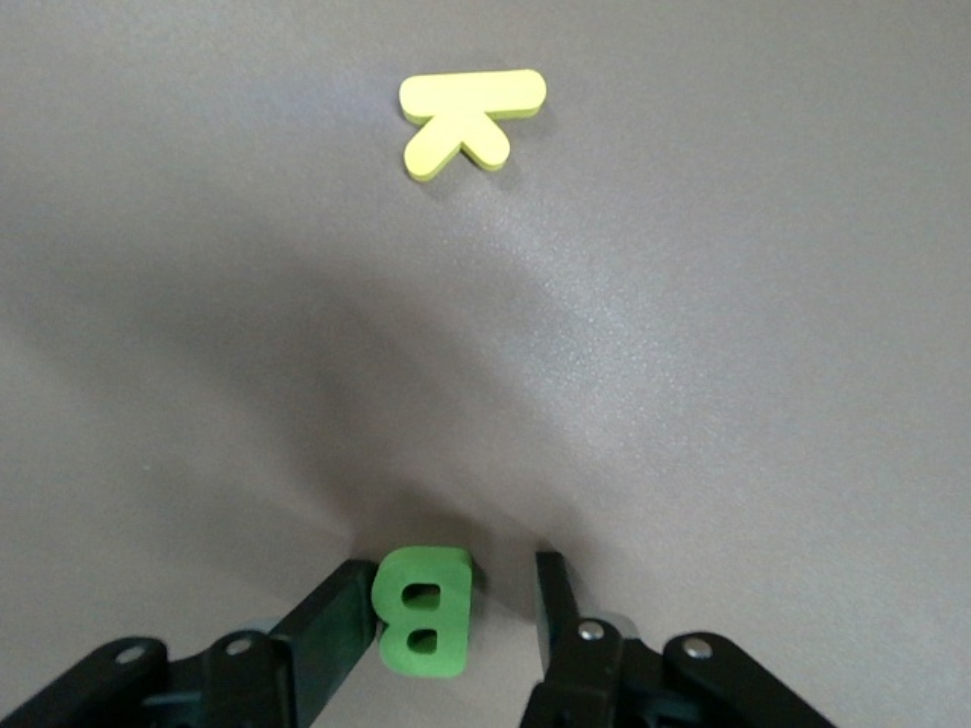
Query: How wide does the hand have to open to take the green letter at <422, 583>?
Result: My estimate is 2.2 centimeters.
